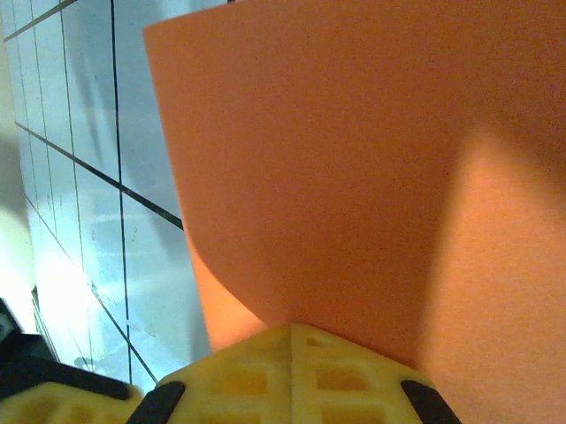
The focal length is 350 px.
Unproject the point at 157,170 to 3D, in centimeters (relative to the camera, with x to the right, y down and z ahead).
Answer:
(-5.4, -2.0, 15.0)

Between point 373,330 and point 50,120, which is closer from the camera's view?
point 373,330

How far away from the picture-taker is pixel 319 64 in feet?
0.21

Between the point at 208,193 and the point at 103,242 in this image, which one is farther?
the point at 103,242

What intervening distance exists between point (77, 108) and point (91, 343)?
200 mm

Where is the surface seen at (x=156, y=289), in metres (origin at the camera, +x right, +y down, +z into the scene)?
(-0.062, 0.036, 0.171)

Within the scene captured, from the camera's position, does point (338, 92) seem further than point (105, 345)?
No

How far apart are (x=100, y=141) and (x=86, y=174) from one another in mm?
46

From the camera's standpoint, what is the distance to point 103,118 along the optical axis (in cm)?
19.4

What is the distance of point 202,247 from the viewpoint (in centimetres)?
11.7

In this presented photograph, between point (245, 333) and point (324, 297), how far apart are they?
39mm

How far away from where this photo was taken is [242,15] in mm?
76

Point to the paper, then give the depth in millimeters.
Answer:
(354, 177), 67 millimeters

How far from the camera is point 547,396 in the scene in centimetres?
5.4

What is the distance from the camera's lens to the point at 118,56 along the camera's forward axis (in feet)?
0.55

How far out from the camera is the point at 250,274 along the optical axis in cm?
9.9

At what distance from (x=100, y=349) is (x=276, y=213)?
0.27 meters

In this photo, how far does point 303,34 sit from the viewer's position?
0.218 feet
